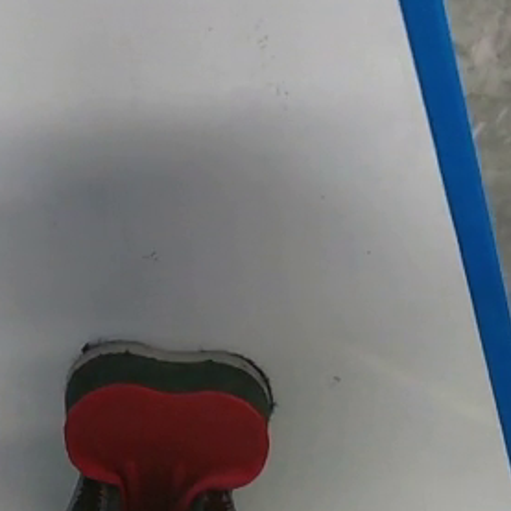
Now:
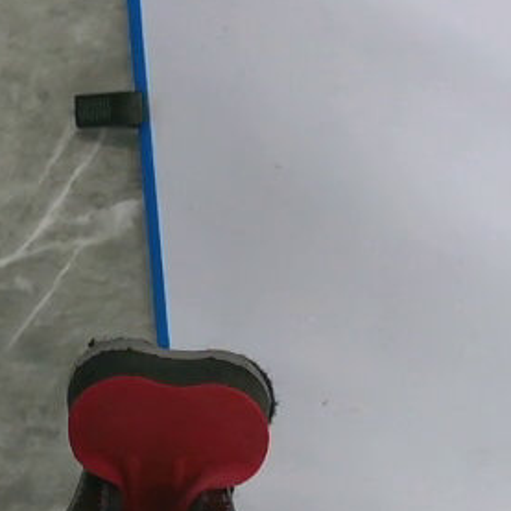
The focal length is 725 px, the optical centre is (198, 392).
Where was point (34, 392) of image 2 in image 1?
out of view
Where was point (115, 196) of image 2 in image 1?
out of view
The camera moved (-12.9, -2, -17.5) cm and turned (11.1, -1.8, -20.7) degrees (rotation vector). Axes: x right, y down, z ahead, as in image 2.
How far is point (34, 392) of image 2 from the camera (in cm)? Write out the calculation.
Match in image 1: out of view, so can't triangulate
Estimated depth ≈ 33.9 cm
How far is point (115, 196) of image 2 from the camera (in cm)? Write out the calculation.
Match in image 1: out of view, so can't triangulate
Estimated depth ≈ 33.1 cm
